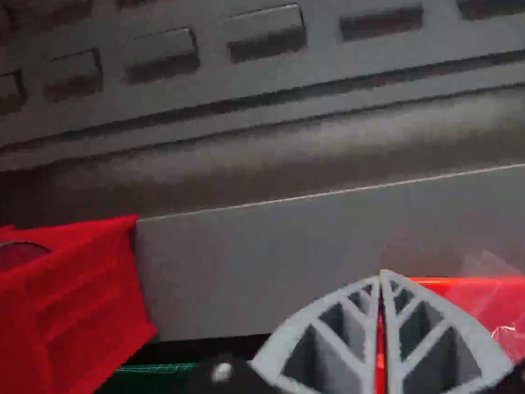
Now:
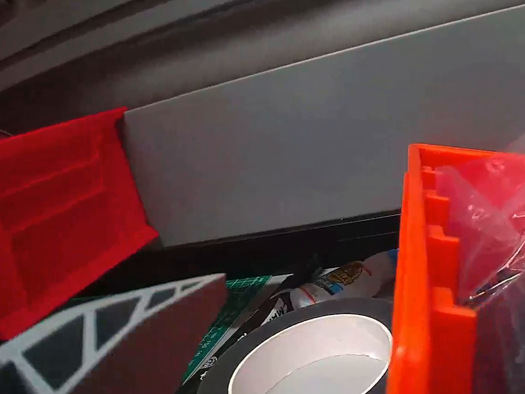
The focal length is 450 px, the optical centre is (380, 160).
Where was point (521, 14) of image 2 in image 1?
[486, 177]
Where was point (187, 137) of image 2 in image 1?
[195, 249]
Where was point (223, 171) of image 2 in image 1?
[225, 281]
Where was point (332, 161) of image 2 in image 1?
[323, 280]
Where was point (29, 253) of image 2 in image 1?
[57, 355]
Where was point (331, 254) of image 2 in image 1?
hidden
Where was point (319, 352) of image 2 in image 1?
out of view
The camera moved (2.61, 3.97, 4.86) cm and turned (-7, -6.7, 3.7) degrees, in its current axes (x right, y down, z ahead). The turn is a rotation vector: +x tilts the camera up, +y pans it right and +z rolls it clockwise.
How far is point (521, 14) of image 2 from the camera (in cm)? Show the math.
Match in image 1: (486, 177)
Lens distortion: small
With the camera's turn undone = (486, 177) rotated by (7, 6.7, -3.7) degrees = (543, 113)
Shift in y = 113 - 14 = 99 px
Pixels from centre = 113 - 160 = -47 px
Depth = (focal length * move down - pixels from centre * move ahead) / shift = (450 * 3.97 - (-47) * 4.86) / 99 = (1786.5 - (-228.42)) / 99 = 2014.92 / 99 = 20.4 cm
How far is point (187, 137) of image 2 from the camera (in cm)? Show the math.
Match in image 1: (195, 249)
Lens distortion: small
With the camera's turn undone = (195, 249) rotated by (7, 6.7, -3.7) degrees = (261, 200)
Shift in x = 261 - 187 = 74 px
Pixels from centre = 261 - 380 = -119 px
Depth = (focal length * move right - pixels from centre * move ahead) / shift = (450 * 2.61 - (-119) * 4.86) / 74 = (1174.5 - (-578.34)) / 74 = 1752.84 / 74 = 23.7 cm
